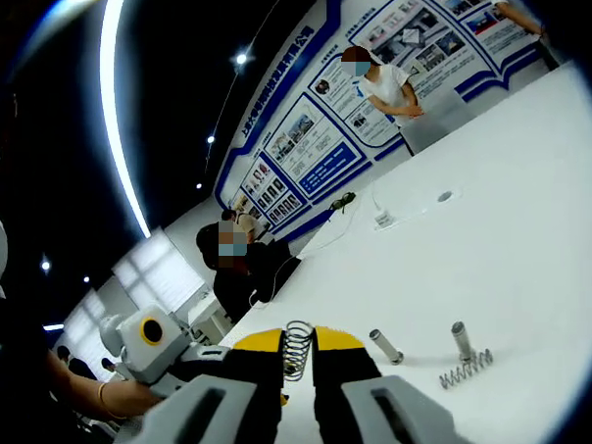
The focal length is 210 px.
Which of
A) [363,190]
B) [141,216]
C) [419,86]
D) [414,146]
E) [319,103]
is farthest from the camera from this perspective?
[141,216]

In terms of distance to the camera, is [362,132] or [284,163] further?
[284,163]

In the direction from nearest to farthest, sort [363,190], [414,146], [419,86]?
1. [414,146]
2. [363,190]
3. [419,86]

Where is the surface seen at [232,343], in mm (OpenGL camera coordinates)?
(-206, -387, -556)

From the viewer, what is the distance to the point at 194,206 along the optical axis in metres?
4.788

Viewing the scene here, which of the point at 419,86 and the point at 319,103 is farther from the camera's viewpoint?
the point at 319,103

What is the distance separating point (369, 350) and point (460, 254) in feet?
0.605

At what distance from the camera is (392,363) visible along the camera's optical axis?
0.564 ft

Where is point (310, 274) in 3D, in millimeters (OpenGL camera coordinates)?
(44, -163, -621)

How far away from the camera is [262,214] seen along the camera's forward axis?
411.3cm

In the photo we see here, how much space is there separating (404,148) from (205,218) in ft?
14.860

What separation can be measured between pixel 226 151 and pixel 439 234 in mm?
3869

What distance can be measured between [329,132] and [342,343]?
249.5 centimetres

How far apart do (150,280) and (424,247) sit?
4.974 metres

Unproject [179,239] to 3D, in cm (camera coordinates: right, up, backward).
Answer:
(-274.7, -38.9, -431.6)

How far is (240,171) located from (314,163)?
162.0 centimetres

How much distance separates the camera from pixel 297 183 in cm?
309.2

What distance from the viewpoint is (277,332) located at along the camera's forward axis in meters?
0.092

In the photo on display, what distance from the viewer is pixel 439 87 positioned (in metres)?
1.250

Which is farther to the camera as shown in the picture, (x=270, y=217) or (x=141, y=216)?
(x=270, y=217)

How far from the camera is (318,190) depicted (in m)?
2.948

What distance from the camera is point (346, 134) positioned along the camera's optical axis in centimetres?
217.9

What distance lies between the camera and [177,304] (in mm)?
3752
